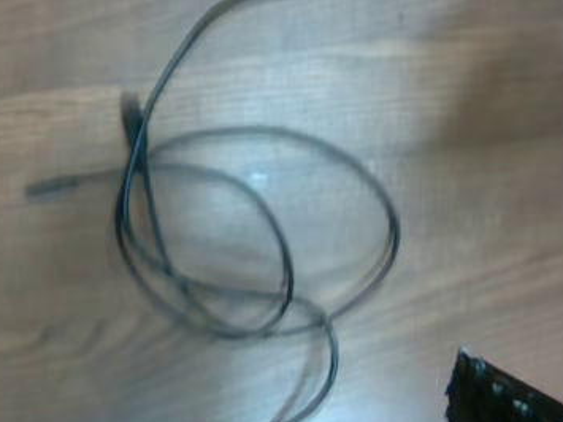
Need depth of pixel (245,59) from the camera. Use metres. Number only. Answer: 0.355
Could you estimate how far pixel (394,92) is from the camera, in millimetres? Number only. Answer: 374
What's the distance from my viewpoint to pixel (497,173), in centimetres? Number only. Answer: 39.0
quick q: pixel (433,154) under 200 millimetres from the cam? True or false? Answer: false
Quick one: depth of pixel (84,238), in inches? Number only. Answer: 13.5
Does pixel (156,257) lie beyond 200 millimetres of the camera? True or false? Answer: true
